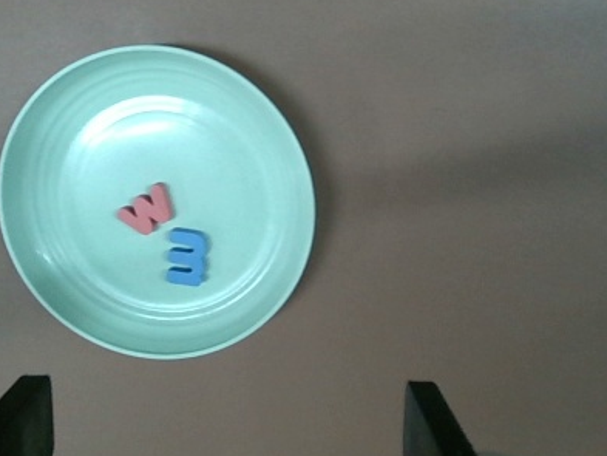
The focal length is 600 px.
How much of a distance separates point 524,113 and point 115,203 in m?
0.264

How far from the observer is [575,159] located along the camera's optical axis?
1.235 feet

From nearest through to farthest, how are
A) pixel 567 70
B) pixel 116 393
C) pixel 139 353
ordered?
pixel 567 70
pixel 139 353
pixel 116 393

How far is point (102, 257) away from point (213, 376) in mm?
114

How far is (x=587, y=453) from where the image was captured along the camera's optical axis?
43.4 centimetres

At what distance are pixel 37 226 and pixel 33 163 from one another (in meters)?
0.042

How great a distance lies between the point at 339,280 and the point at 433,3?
18.3 cm

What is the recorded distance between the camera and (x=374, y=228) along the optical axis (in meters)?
0.392

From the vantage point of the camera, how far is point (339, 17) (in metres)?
0.355

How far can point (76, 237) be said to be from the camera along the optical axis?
15.42 inches

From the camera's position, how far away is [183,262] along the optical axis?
1.278 ft

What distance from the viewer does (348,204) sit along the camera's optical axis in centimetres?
38.8

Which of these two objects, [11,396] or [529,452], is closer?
[11,396]

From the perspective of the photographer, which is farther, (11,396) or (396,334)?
(396,334)

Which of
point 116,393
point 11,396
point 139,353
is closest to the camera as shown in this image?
point 11,396

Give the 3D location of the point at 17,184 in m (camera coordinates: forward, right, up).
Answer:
(0.370, -0.182, 0.028)

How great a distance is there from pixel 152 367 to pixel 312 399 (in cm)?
11.5

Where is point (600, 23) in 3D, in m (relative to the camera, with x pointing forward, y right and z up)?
(0.353, 0.174, 0.120)

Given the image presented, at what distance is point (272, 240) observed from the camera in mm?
386

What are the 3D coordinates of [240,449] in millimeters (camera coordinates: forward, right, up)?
(442, -46, -159)

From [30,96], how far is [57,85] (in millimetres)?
37

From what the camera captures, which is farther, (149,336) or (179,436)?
(179,436)

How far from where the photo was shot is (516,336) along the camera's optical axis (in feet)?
1.348
